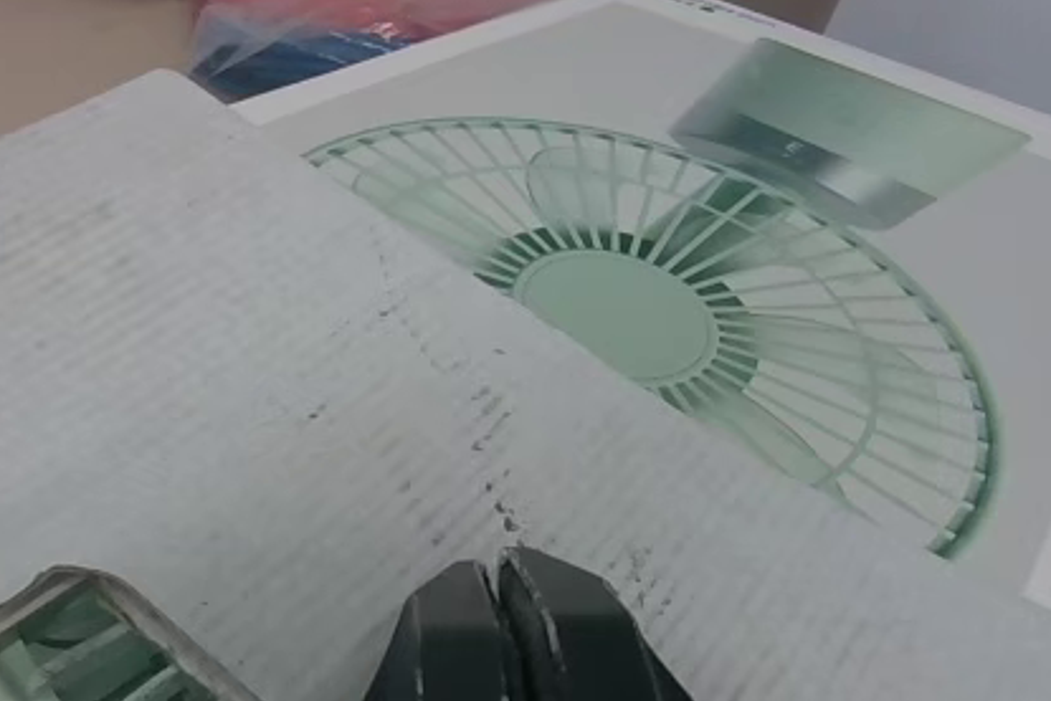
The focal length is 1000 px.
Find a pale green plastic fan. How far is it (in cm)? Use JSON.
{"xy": [733, 302], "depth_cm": 14.7}
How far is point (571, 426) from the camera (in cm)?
12.1
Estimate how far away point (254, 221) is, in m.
0.14
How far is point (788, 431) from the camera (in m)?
0.13
